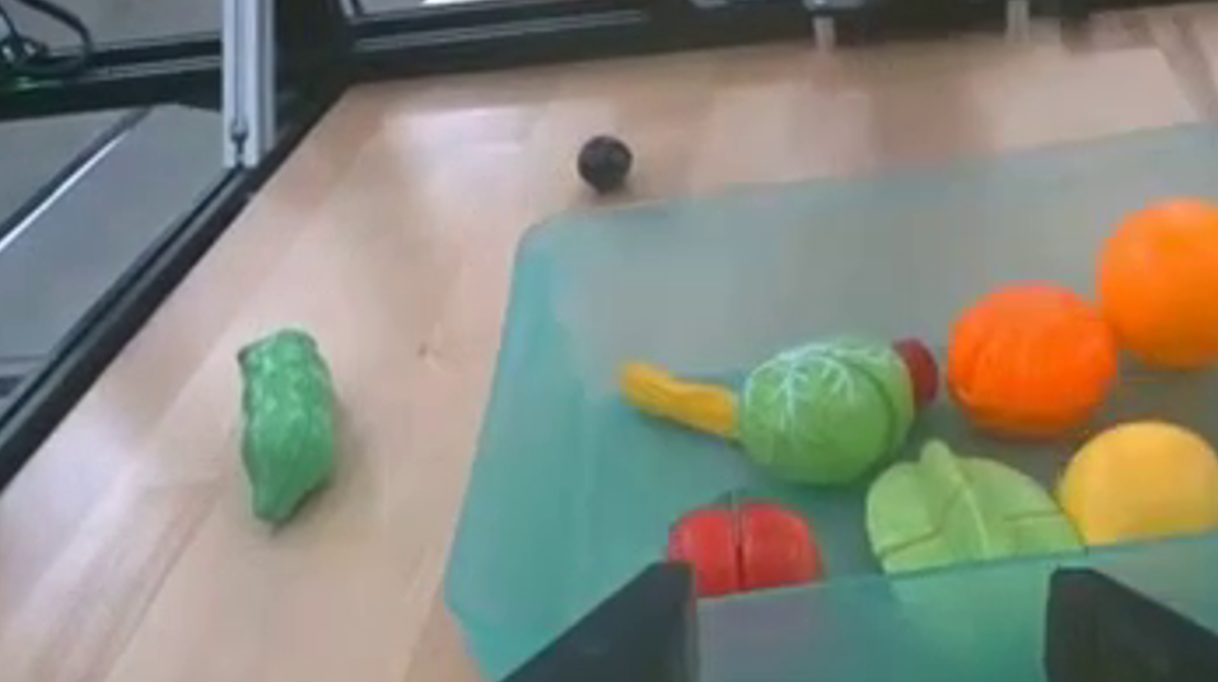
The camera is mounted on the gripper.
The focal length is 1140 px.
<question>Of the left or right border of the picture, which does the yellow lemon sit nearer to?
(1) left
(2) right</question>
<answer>(2) right</answer>
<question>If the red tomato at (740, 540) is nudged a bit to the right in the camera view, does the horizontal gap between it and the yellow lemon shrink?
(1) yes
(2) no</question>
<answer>(1) yes</answer>
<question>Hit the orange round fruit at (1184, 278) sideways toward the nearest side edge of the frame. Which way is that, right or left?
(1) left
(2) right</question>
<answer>(2) right</answer>
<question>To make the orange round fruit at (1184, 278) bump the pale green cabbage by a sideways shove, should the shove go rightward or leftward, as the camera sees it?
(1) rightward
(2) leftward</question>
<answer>(2) leftward</answer>
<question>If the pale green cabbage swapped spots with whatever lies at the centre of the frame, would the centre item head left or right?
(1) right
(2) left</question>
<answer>(1) right</answer>
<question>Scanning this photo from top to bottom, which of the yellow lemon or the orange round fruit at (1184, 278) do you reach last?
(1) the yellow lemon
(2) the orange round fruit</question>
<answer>(1) the yellow lemon</answer>
